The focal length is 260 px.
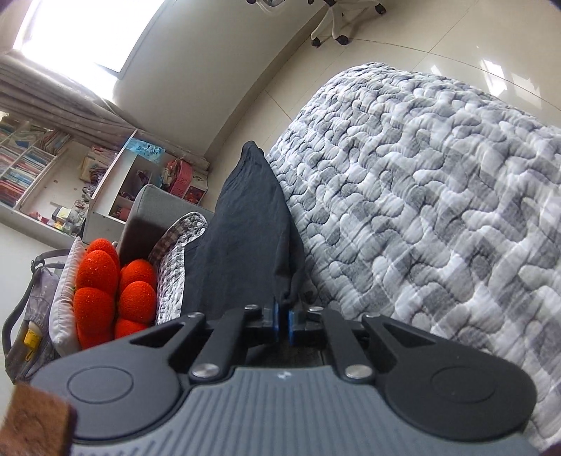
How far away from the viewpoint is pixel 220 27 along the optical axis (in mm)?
1472

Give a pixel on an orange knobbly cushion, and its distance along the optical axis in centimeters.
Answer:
[112, 281], 60.0 centimeters

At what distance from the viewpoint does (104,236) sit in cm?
117.4

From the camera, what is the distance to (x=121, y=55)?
1395 millimetres

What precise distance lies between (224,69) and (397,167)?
2.037 m

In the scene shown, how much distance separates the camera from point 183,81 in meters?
1.693

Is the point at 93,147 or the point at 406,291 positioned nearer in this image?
the point at 406,291

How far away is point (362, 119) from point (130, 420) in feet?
0.882

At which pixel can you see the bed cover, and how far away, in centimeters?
(438, 196), 14.7 centimeters

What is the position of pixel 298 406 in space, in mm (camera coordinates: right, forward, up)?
(3, 45, -36)

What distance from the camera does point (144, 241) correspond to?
0.724m

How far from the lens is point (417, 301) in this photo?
13.7 cm

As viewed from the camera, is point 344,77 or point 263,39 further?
point 263,39

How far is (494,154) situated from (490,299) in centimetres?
9.0

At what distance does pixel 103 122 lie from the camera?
1.558 metres

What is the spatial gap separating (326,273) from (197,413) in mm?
169

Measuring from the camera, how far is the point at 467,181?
0.436 ft

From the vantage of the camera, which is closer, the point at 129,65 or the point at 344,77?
the point at 344,77

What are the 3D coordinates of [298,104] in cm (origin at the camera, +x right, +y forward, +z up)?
(8.7, 131.4, 70.8)
